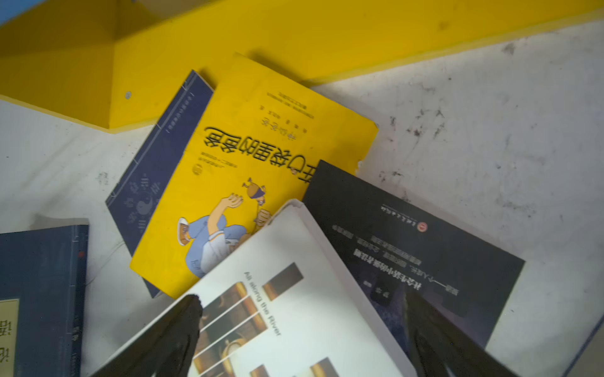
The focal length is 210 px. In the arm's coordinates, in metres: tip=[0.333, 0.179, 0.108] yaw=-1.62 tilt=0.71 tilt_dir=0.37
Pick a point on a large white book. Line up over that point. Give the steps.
Large white book: pixel (294, 294)
Going straight down, the gripper lands at: (313, 284)
Error right in the picture ≈ -0.013 m
Error up in the picture ≈ -0.007 m
Picture right, in the arm's axes = (cos(yaw), sin(yaw)) = (cos(-1.62), sin(-1.62)) = (-0.049, -0.999)
Picture up, in the arm's axes = (-sin(yaw), cos(yaw)) = (0.999, -0.049)
Move = error right × picture right + error up × picture up = -0.013 × (-0.049, -0.999) + (-0.007) × (0.999, -0.049) = (-0.006, 0.013) m
New position = tip + move = (0.333, 0.179) + (-0.006, 0.013) = (0.327, 0.192) m
Length of the move = √((-0.006)² + 0.013²) = 0.014 m
Already lined up (within 0.02 m)? 0.014 < 0.02, so yes
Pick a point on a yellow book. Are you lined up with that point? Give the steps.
Yellow book: pixel (255, 156)
Going straight down, the gripper lands at: (313, 284)
Error right in the picture ≈ -0.061 m
Error up in the picture ≈ 0.087 m
Picture right, in the arm's axes = (cos(yaw), sin(yaw)) = (cos(-1.62), sin(-1.62)) = (-0.049, -0.999)
Picture up, in the arm's axes = (-sin(yaw), cos(yaw)) = (0.999, -0.049)
Move = error right × picture right + error up × picture up = -0.061 × (-0.049, -0.999) + 0.087 × (0.999, -0.049) = (0.090, 0.057) m
New position = tip + move = (0.333, 0.179) + (0.090, 0.057) = (0.423, 0.236) m
Length of the move = √(0.090² + 0.057²) = 0.107 m
Lined up (within 0.02 m)? 0.107 ≥ 0.02, so no
